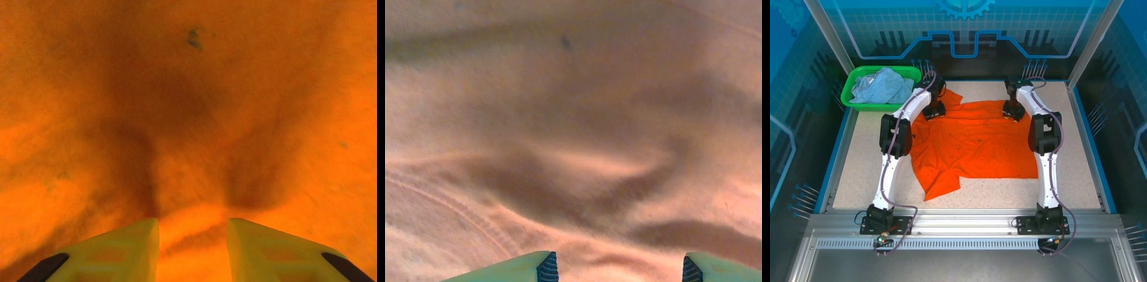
You point straight at the bright orange thin-cloth t-shirt at pixel x=621, y=129 after moving 1 millimetre right and 34 millimetres up.
The fingertips would draw even with the bright orange thin-cloth t-shirt at pixel x=621, y=129 after a forward move of 34 millimetres.
